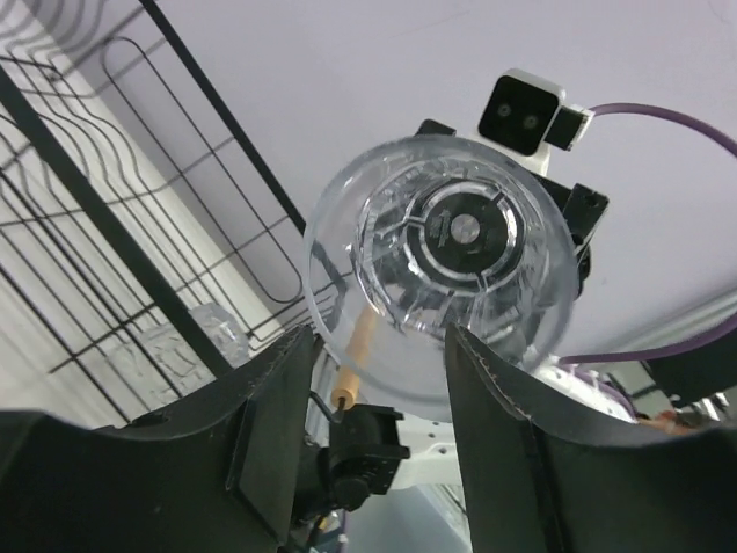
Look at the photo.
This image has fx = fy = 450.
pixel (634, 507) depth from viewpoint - 1.7 inches
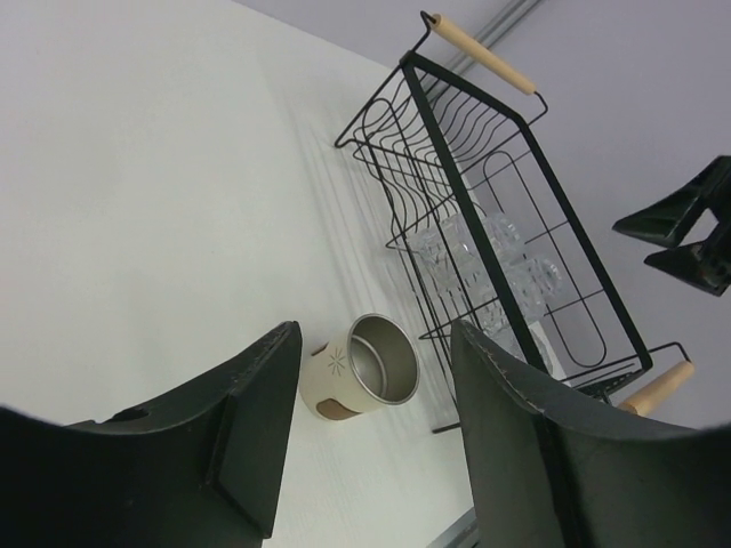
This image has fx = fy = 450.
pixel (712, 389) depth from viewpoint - 26.1 inches
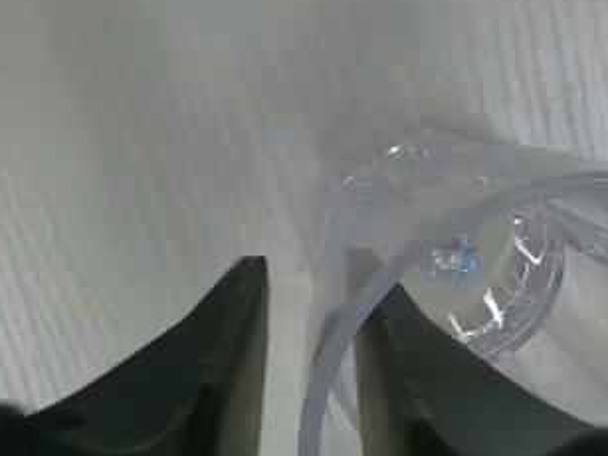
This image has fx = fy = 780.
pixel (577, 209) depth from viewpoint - 7.5 inches
